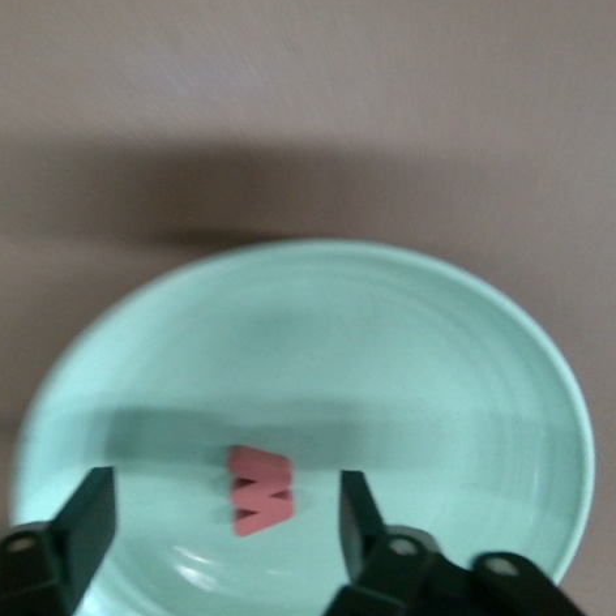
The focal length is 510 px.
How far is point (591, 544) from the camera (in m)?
0.214
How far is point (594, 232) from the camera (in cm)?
17.2
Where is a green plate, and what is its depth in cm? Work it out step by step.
Pixel: (332, 354)
Opposite edges: (24, 429), (589, 429)
Size in the image = 589 − 24 = 565 px
Real size ≈ 18.2 cm
Distance = focal length × real size / size in the image = 510 × 18.2 / 565 = 16.4 cm
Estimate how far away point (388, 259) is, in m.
0.148
